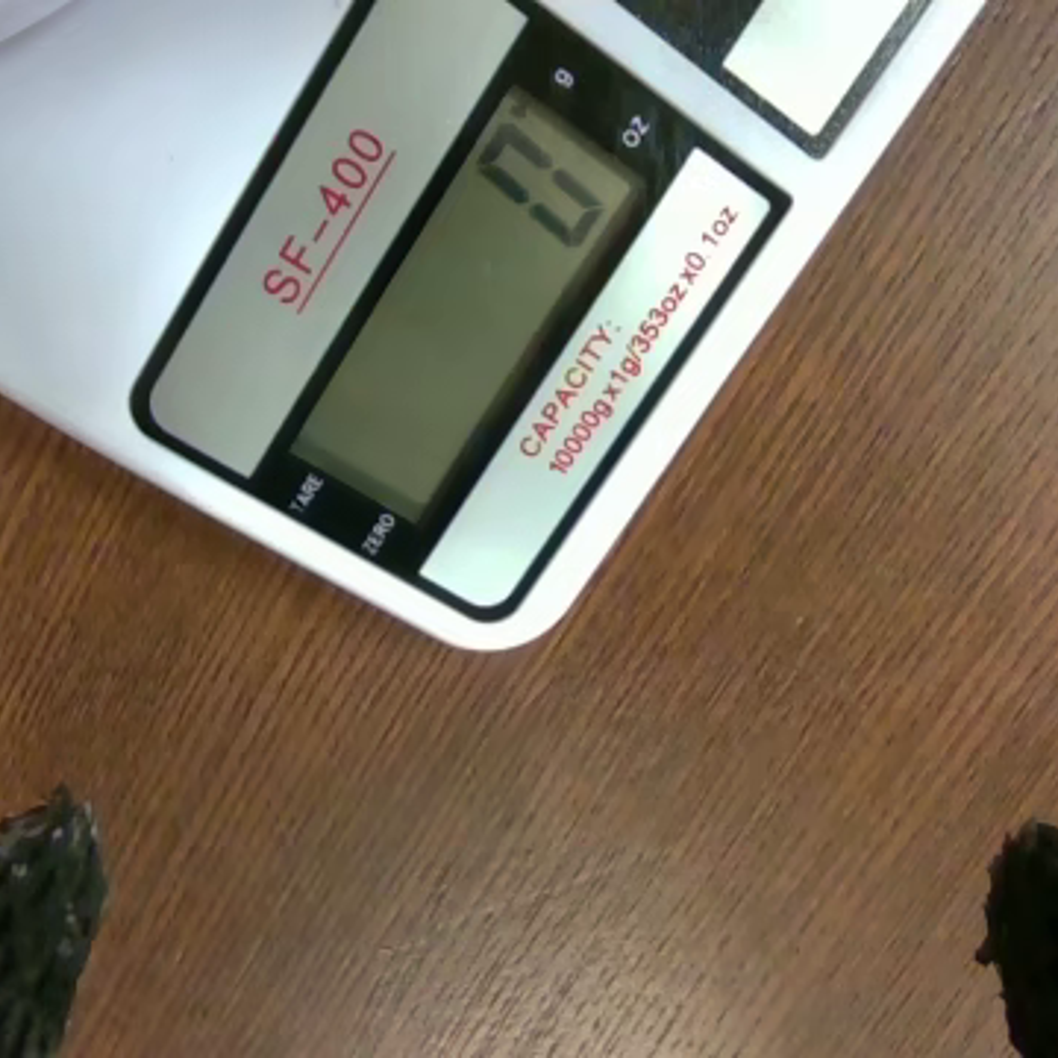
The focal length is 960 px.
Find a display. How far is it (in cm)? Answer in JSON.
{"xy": [533, 216], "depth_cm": 11.7}
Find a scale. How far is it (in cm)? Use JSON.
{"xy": [362, 251], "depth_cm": 11.5}
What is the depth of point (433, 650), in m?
0.15
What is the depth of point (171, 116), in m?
0.11
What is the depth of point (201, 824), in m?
0.15
